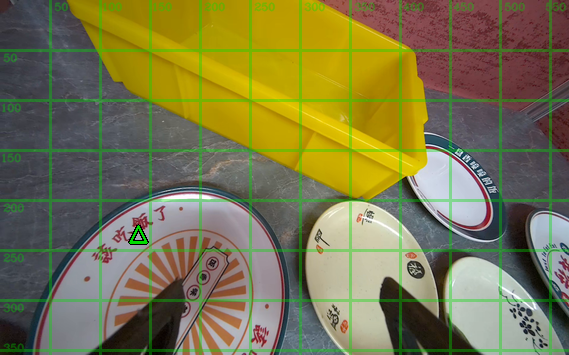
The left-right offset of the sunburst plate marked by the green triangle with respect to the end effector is 13 cm left.
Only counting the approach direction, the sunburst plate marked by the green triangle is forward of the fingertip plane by 8 cm.
